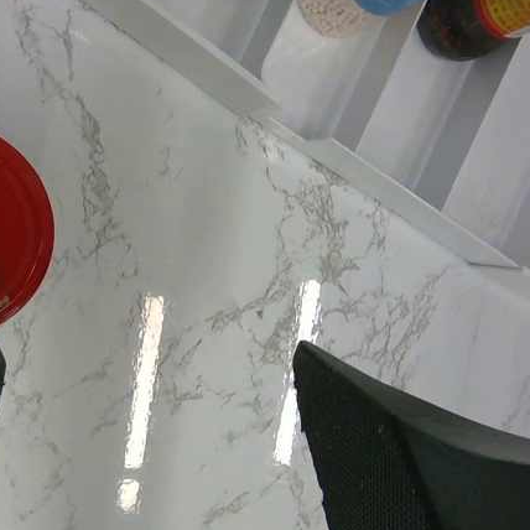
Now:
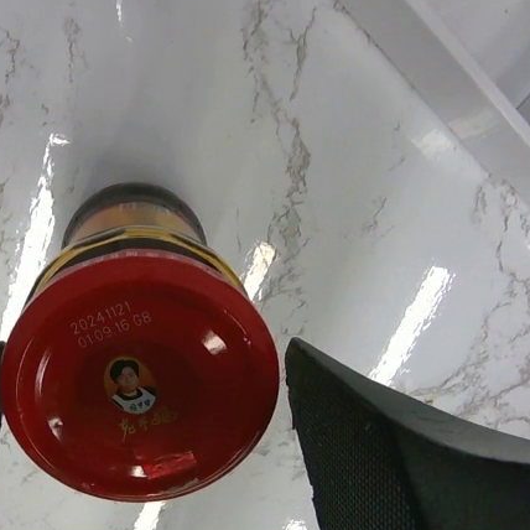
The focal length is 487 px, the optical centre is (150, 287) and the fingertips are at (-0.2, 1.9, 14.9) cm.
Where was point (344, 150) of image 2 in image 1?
[124, 114]
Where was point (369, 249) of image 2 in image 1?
[170, 193]
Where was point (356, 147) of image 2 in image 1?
[132, 111]
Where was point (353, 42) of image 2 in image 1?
[105, 32]
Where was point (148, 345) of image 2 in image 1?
out of view
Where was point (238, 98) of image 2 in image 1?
[27, 85]
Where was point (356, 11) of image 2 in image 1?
[101, 9]
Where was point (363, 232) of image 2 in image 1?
[160, 177]
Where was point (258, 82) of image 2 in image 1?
[39, 70]
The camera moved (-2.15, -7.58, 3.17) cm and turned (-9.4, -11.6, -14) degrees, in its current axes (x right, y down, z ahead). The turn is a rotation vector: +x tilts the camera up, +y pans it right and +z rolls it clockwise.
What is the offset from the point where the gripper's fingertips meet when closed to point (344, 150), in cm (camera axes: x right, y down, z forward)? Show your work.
Same point in image 1: (124, 114)
Lens distortion: small
Corrected for the turn = (124, 114) rotated by (9.4, 11.6, 14) degrees = (282, 25)
Parallax in y = 25 - 150 = -125 px
Pixels from centre = 25 - 287 = -262 px
Depth = (focal length · move down - pixels from centre · move ahead) / parallax = (487 · (-7.58) - (-262) · 3.17) / (-125) = (-3691.46 - (-830.54)) / (-125) = -2860.92 / (-125) = 22.9 cm
Right of the camera = (x - centre x) · depth / focal length = (344 - 150) · 22.9 / 487 = 9.1 cm
Down from the camera = (y - centre y) · depth / focal length = (150 - 287) · 22.9 / 487 = -6.4 cm
From the fingertips = (right, down, depth) - fingertips = (9.1, -6.4, 22.9) - (-0.2, 1.9, 14.9) = (9.3, -8.3, 8.0) cm
Between the fingers? no
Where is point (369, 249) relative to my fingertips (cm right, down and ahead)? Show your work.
Same point in image 1: (170, 193)
Lens distortion: small
Corrected for the turn = (170, 193) rotated by (9.4, 11.6, 14) degrees = (308, 123)
Parallax in y = 123 - 249 = -126 px
Pixels from centre = 123 - 287 = -164 px
Depth = (focal length · move down - pixels from centre · move ahead) / parallax = (487 · (-7.58) - (-164) · 3.17) / (-126) = (-3691.46 - (-519.88)) / (-126) = -3171.58 / (-126) = 25.2 cm
Right of the camera = (x - centre x) · depth / focal length = (369 - 150) · 25.2 / 487 = 11.3 cm
Down from the camera = (y - centre y) · depth / focal length = (249 - 287) · 25.2 / 487 = -2.0 cm
From the fingertips = (right, down, depth) - fingertips = (11.3, -2.0, 25.2) - (-0.2, 1.9, 14.9) = (11.5, -3.9, 10.3) cm
Between the fingers? no
